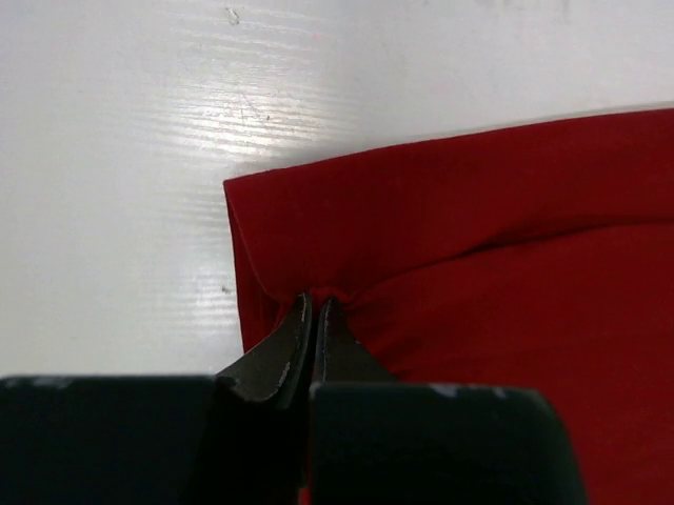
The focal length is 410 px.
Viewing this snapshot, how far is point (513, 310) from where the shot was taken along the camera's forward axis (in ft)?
0.59

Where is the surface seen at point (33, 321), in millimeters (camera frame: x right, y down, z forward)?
(-133, 29, 180)

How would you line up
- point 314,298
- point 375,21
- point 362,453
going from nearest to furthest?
point 362,453
point 314,298
point 375,21

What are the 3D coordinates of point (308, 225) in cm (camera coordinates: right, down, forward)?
(-1.1, -1.1, 16.1)

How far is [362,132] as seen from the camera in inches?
6.88

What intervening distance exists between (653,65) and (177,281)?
0.753 feet

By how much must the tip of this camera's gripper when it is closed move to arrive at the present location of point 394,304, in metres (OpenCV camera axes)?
(0.031, 0.003, 0.023)

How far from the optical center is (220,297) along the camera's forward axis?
0.18 meters

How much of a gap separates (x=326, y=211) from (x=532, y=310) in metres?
0.10

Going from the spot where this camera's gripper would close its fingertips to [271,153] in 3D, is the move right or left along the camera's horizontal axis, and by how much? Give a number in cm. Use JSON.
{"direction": "left", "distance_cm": 2.1}

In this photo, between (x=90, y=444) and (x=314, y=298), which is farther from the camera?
(x=314, y=298)

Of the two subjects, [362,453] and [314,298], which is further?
[314,298]

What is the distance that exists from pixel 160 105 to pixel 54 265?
8.3 cm

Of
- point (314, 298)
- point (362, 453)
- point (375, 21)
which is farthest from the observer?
point (375, 21)

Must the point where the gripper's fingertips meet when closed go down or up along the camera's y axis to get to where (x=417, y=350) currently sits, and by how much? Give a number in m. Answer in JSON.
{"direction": "down", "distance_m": 0.024}

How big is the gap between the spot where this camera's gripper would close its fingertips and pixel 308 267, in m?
0.02

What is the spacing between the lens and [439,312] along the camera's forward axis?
17.5cm

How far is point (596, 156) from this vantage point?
16.8 cm

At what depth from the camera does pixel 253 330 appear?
0.18 meters

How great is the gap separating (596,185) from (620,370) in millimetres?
93

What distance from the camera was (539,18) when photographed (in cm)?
17.0

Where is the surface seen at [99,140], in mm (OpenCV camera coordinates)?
(-96, -47, 166)

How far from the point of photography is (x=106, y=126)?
165 millimetres

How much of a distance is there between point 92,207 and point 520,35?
0.19 meters

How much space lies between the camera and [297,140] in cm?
17.3

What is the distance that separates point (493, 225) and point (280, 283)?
0.295ft

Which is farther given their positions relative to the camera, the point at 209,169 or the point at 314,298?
the point at 209,169
